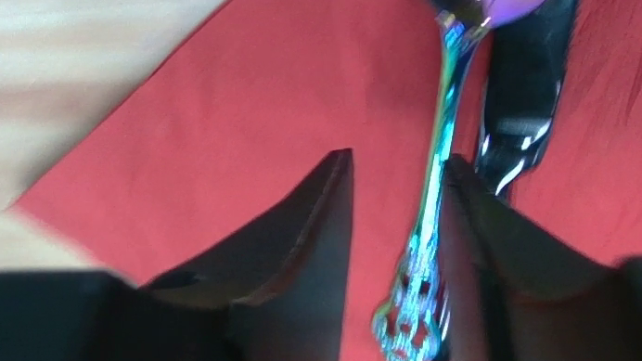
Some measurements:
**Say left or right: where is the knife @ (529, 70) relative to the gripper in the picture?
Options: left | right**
right

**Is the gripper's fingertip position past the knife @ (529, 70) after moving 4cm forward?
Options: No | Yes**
Yes

